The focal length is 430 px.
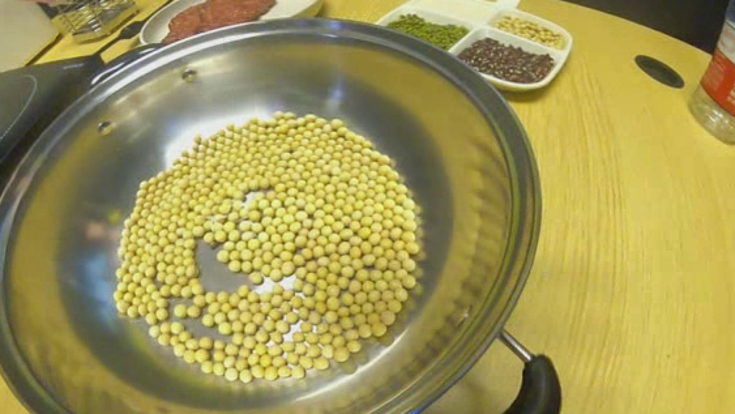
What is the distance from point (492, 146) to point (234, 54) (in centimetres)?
15.4

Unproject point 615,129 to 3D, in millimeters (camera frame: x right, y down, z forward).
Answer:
(195, -76, 283)

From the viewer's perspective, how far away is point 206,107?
0.748ft

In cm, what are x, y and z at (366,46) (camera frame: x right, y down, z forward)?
(0.3, -9.6, 20.8)

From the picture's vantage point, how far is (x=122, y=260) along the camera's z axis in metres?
0.187

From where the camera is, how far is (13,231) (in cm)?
15.4

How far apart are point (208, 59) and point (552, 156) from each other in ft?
0.744

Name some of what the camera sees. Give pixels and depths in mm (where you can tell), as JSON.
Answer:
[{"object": "steel pot", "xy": [67, 298], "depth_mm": 158}, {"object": "water bottle", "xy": [733, 63]}]

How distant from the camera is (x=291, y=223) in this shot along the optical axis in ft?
0.650

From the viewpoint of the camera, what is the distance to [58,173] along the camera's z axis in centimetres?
18.4

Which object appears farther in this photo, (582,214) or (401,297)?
(582,214)

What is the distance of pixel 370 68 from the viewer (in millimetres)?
212

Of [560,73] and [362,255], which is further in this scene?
[560,73]

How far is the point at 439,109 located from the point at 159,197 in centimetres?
15.4

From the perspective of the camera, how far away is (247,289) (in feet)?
0.592

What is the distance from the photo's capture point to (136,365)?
14.8 centimetres

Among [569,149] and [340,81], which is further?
[569,149]

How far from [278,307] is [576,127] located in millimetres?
256
